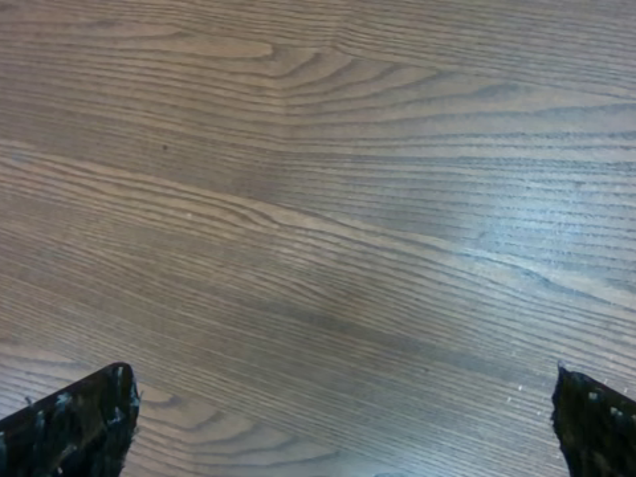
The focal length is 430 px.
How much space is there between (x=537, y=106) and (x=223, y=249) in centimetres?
25.2

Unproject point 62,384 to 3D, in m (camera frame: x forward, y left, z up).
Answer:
(0.371, 0.210, -0.121)

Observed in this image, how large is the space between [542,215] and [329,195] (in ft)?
0.493

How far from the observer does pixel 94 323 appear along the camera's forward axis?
36.7 centimetres

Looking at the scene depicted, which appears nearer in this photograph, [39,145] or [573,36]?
[573,36]

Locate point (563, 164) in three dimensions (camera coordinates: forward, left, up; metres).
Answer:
(0.280, -0.167, 0.050)

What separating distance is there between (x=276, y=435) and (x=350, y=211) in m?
0.174

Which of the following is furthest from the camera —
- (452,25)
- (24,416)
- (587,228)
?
(452,25)

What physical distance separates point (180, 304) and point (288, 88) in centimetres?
18.8

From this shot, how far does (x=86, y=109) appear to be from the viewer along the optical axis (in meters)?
0.383

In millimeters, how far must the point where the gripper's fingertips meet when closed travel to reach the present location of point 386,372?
220

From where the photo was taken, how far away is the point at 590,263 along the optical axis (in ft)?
0.891

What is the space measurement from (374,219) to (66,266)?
10.34 inches

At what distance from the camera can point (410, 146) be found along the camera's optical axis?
0.308 meters

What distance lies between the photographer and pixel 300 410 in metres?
0.317

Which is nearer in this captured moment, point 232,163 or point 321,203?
point 321,203

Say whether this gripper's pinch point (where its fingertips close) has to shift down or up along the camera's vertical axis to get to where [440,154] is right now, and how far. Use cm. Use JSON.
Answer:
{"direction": "up", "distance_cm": 9.4}

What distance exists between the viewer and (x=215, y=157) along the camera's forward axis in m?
0.348

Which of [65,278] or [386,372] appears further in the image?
[65,278]

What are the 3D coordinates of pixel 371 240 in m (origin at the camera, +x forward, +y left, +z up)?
(0.311, -0.039, -0.001)

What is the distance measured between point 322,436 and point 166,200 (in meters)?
0.219

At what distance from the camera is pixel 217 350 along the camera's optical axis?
0.337 m

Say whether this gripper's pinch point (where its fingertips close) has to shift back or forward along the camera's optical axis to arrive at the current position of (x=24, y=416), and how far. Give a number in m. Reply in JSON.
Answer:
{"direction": "back", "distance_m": 0.024}

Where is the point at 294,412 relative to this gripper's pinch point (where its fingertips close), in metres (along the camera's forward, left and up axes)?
(0.223, 0.023, -0.094)

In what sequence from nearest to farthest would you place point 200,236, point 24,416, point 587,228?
1. point 24,416
2. point 587,228
3. point 200,236

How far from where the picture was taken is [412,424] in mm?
295

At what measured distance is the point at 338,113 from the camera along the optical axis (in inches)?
12.76
